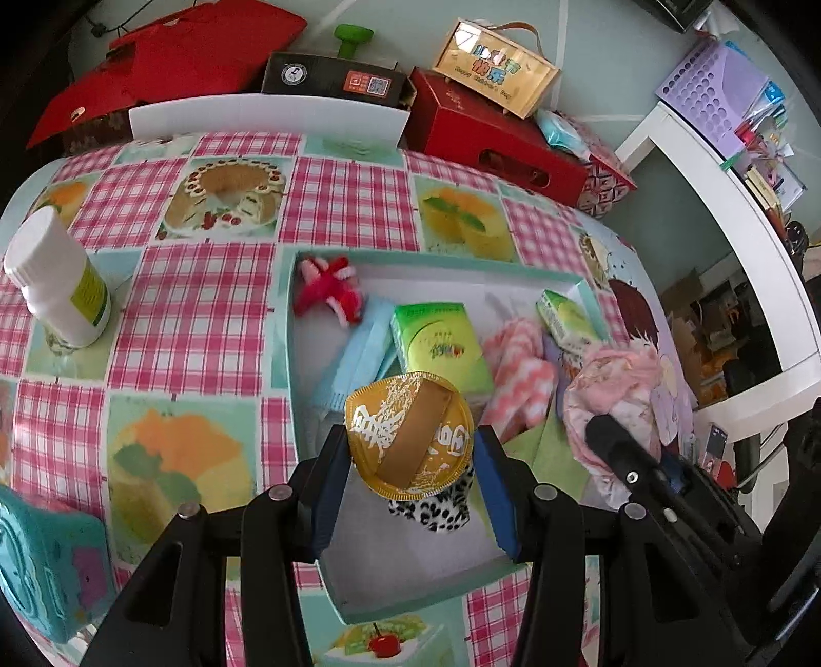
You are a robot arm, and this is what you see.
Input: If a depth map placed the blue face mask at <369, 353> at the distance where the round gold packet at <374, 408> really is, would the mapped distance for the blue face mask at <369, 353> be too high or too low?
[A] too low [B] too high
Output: [A]
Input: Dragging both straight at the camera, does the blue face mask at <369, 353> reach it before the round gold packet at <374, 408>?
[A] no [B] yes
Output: [A]
